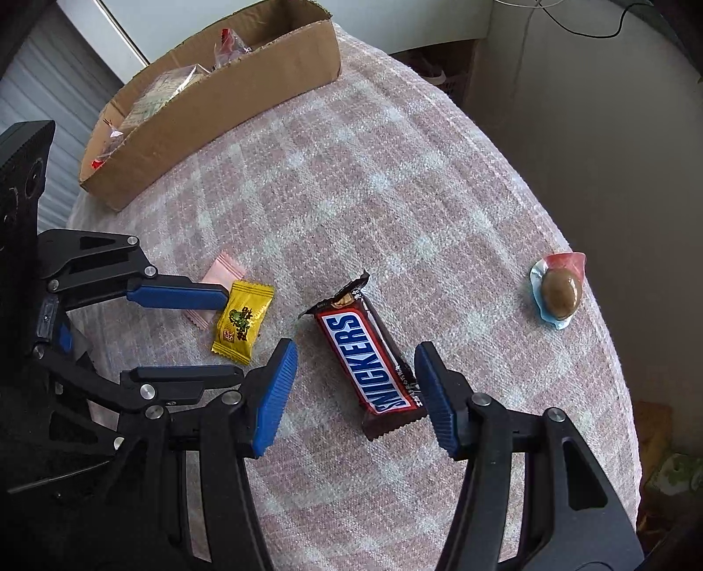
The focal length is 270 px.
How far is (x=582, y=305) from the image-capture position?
0.12 meters

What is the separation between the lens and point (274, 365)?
9.6 cm

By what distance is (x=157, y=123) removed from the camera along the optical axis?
135 mm

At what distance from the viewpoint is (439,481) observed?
0.11 metres

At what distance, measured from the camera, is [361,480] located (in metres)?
0.12

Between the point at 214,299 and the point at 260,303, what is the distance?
2.8 centimetres

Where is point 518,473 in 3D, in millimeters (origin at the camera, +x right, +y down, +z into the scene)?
(96, 114, 103)

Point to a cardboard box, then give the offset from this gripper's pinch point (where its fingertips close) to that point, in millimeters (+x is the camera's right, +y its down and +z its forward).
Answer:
(211,114), offset (-111, -163, 32)

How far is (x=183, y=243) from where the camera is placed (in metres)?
0.17

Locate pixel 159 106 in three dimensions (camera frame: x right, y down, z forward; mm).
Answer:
(-183, -162, 168)

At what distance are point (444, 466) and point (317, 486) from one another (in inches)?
2.81

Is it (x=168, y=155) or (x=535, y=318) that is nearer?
(x=535, y=318)

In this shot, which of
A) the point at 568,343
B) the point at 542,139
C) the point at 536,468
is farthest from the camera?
the point at 542,139

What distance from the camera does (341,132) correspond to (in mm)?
169

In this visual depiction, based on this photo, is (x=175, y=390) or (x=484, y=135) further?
(x=484, y=135)

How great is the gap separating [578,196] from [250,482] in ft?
2.16

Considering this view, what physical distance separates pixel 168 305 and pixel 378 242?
0.12 meters

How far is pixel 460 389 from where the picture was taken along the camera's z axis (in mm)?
82
